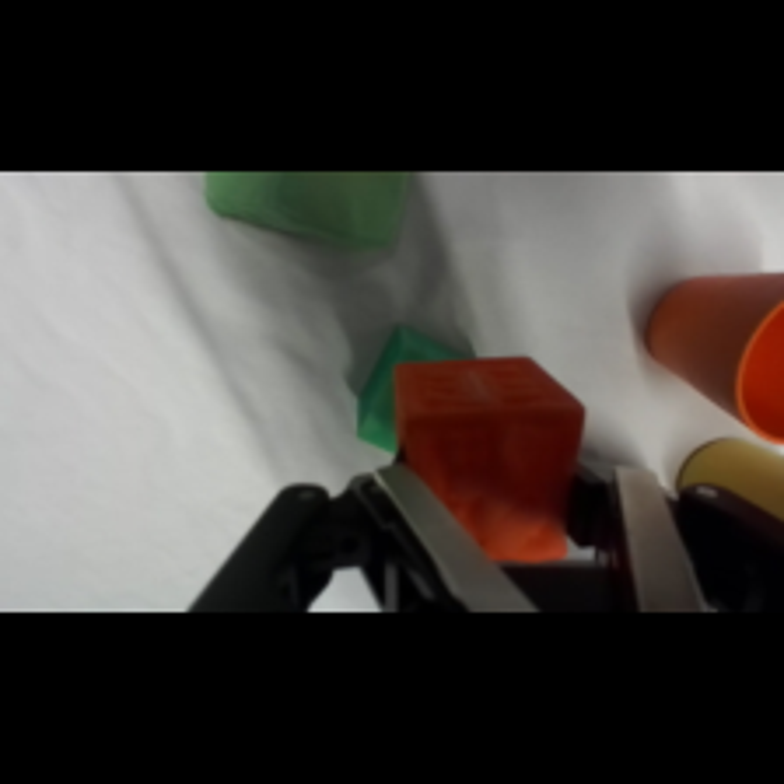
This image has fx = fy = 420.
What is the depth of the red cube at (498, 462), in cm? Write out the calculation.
True size ≈ 4.9 cm
Edge pixels: (407, 462), (575, 462)
Size in the image = 575 - 407 = 168 px
Distance = focal length · true size / size in the image = 420 · 4.9 / 168 = 12.2 cm
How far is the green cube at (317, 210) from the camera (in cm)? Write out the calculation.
True size ≈ 8.9 cm
Edge pixels: (218, 210), (400, 210)
Size in the image = 400 - 218 = 182 px
Distance = focal length · true size / size in the image = 420 · 8.9 / 182 = 20.5 cm
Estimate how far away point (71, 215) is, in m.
0.219
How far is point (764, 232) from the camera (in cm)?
24.6
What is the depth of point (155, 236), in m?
0.225
